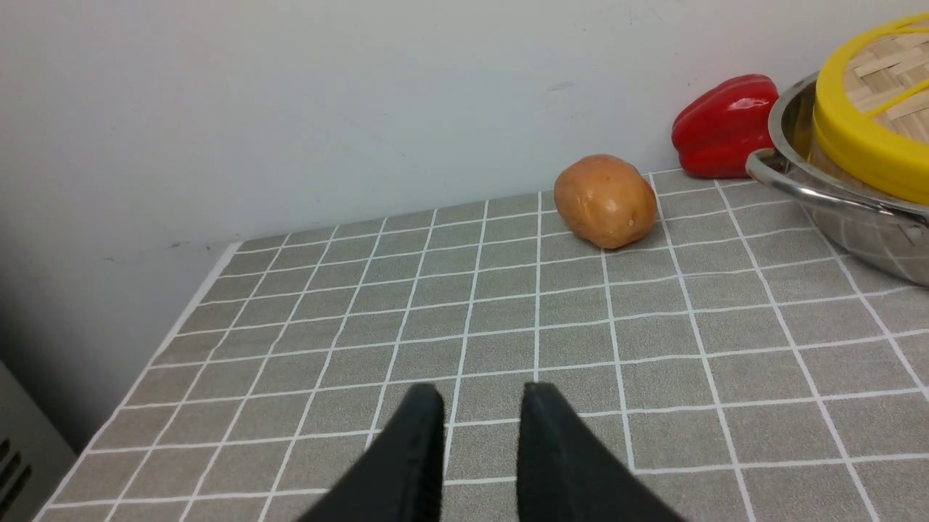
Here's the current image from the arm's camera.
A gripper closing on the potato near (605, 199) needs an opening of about 2.5 inches.
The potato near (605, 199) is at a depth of 18.0 inches.
